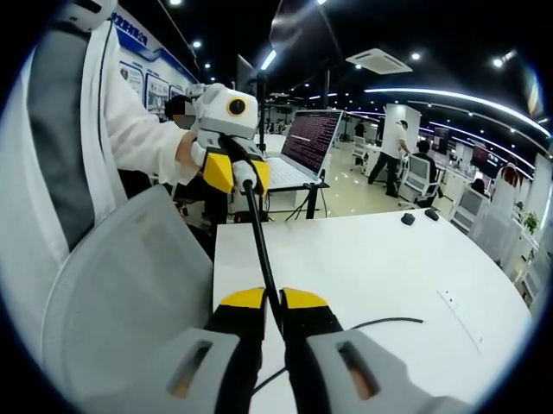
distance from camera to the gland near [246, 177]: 16 centimeters
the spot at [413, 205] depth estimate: 249 centimeters
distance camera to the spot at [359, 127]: 501 centimeters
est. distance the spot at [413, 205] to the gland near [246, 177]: 334 centimeters
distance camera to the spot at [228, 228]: 58 centimeters
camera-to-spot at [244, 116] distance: 21 centimeters
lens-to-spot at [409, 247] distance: 52 centimeters
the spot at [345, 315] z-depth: 31 centimeters
